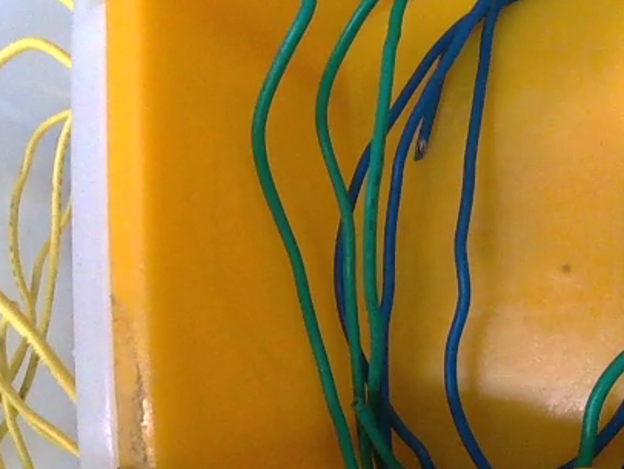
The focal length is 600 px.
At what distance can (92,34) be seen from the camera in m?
0.110

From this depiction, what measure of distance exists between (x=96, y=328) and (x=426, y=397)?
0.086 meters

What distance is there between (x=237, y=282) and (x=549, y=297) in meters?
0.075

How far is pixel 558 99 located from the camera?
0.147 m

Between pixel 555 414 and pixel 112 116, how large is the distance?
4.48 inches

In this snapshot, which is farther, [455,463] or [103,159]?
[455,463]

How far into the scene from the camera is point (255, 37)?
12.8 centimetres

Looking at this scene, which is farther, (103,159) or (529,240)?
(529,240)

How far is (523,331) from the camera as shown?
142 mm

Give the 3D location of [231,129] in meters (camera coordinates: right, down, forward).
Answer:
(-0.016, -0.020, 0.120)

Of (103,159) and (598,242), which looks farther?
(598,242)

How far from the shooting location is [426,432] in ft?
0.482

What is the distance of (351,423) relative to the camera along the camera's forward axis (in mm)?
133

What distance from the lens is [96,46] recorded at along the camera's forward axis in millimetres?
110

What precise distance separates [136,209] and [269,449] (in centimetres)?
5.2

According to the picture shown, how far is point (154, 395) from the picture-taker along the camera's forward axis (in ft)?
0.317

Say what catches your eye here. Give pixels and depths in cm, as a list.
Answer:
- orange bin (214,369): 10.8 cm

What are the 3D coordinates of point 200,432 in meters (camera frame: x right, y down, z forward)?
(-0.019, 0.034, 0.102)
